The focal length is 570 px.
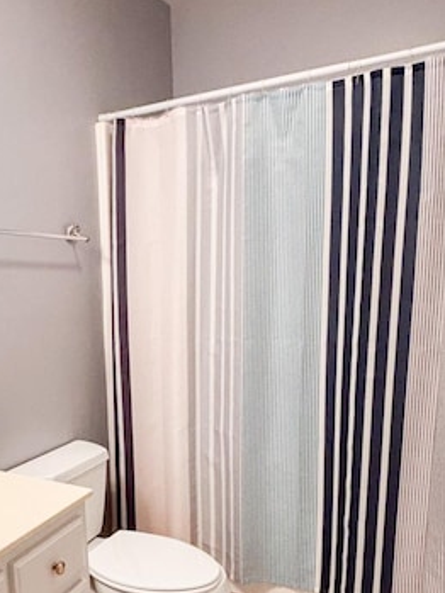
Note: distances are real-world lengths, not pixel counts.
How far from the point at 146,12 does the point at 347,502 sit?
2.00m

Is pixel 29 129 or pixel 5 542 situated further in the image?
pixel 29 129

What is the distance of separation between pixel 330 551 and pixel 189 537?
1.68 feet

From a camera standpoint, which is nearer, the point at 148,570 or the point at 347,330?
the point at 148,570

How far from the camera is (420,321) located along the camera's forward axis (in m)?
1.77

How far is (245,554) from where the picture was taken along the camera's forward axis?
1.98 meters

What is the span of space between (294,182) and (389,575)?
1257mm

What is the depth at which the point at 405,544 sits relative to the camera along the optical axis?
1.79 meters

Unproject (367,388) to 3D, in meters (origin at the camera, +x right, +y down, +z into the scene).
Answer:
(0.42, 0.30, 1.82)

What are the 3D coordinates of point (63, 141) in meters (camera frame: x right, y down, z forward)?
(-0.55, -0.50, 1.94)

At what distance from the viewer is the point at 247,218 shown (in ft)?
6.42

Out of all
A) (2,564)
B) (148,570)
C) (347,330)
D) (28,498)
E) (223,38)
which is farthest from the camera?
(223,38)

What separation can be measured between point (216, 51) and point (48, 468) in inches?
72.7

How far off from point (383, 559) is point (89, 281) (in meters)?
1.36

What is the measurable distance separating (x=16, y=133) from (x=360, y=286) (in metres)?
1.12

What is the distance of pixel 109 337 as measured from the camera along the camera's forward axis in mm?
2136

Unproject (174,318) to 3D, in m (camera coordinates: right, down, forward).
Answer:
(-0.19, 0.09, 2.07)

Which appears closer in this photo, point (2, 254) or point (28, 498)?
point (28, 498)

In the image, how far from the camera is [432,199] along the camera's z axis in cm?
176

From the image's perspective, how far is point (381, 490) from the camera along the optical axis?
71.2 inches

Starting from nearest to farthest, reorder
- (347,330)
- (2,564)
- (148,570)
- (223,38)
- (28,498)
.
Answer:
(2,564), (28,498), (148,570), (347,330), (223,38)

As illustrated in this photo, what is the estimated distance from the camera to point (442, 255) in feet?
5.78

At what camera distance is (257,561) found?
1.97m
